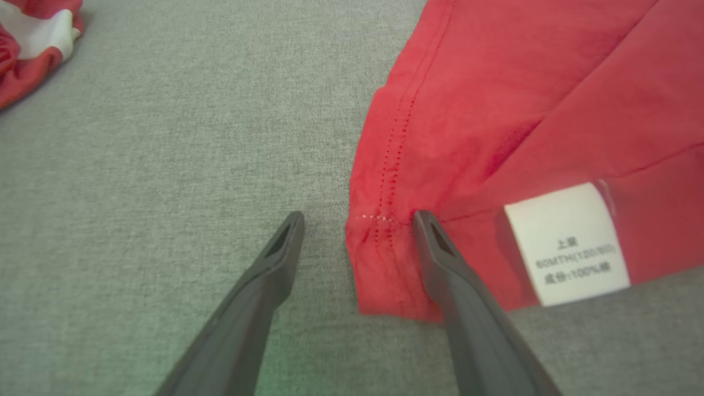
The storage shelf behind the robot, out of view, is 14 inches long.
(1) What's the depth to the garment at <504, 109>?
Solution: Approximately 11.9 centimeters.
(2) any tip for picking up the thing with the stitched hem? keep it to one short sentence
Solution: Pinch the stitched edge gently between the fingers and lift slowly so the cloth doesn't slip or bunch up.
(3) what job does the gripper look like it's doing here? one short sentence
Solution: It looks like it's grasping a piece of fabric by its corner, maybe to fold or move it.
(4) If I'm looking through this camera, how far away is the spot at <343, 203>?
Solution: About 10.7 centimeters.
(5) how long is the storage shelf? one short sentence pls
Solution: The storage shelf is 14 inches long.
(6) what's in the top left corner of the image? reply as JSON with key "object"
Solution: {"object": "red and white fabric"}
